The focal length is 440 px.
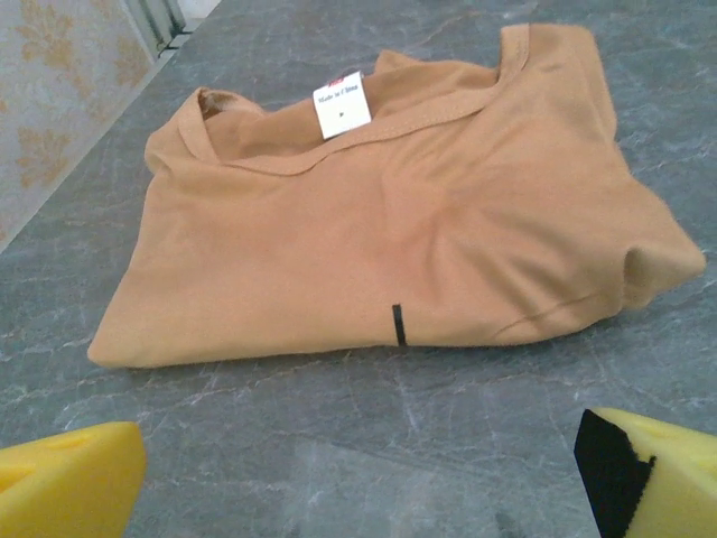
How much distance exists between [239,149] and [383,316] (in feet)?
0.42

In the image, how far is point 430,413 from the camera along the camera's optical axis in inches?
6.33

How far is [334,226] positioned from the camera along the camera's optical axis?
0.18 meters

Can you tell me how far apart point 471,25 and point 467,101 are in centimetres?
17.4

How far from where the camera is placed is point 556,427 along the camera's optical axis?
152 millimetres

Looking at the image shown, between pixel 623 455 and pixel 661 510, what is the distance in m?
0.01

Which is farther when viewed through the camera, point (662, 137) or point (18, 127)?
point (18, 127)

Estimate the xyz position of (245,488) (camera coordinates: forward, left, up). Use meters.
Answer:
(0.154, 0.038, -0.076)

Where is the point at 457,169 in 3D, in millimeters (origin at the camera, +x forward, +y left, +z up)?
(186, -44, 42)

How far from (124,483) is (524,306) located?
0.420ft

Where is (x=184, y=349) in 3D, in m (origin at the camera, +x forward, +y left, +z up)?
(0.172, 0.066, -0.031)

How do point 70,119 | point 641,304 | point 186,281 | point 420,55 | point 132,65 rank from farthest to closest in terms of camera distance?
point 132,65 → point 70,119 → point 420,55 → point 186,281 → point 641,304

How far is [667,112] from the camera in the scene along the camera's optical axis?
0.24 meters

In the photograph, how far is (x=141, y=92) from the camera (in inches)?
13.15

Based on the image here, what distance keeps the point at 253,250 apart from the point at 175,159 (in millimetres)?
73

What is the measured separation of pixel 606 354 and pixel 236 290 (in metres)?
0.14

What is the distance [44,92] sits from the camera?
1.130 ft

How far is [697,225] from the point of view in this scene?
196 mm

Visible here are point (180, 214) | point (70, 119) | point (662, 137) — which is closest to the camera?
point (180, 214)

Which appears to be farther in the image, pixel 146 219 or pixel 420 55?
pixel 420 55

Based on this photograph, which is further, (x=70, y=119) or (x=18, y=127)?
(x=70, y=119)

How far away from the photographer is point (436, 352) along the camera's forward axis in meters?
0.17

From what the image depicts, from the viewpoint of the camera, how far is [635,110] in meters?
0.25
